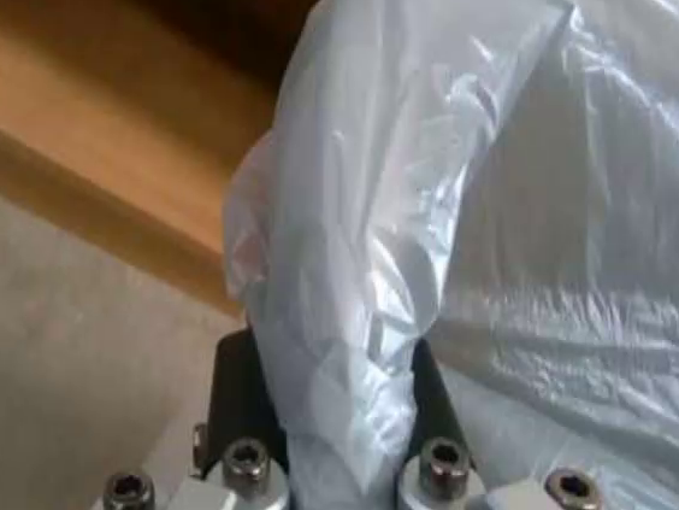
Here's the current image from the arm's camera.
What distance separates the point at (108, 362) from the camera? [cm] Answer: 45.5 centimeters.
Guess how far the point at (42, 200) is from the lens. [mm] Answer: 458 millimeters.
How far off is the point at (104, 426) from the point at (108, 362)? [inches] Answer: 1.7 inches.
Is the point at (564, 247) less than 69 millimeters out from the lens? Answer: No.
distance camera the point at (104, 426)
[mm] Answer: 429 millimeters.
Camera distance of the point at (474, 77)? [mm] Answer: 100 millimeters.
